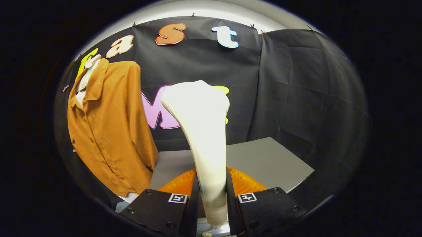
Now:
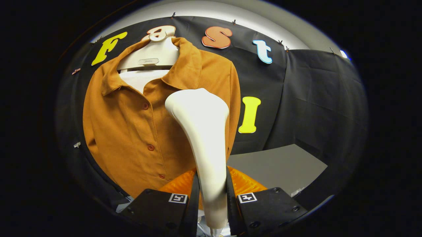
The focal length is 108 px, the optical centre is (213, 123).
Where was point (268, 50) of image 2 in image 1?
[233, 35]
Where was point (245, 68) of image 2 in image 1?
[204, 57]
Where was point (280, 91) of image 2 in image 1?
[256, 76]
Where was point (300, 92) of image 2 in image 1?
[280, 74]
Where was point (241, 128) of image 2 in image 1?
hidden
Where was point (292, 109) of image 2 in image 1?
[273, 95]
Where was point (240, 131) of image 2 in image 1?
hidden
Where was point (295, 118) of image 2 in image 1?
[277, 105]
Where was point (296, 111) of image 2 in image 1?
[277, 96]
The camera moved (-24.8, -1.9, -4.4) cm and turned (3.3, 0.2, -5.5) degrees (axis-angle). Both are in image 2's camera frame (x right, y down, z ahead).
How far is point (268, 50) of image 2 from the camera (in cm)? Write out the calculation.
Match in image 1: (233, 35)
Lens distortion: too large to triangulate
Depth by eye ≈ 64.1 cm
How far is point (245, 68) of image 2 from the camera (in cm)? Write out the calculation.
Match in image 1: (204, 57)
Lens distortion: too large to triangulate
Depth by eye ≈ 66.6 cm
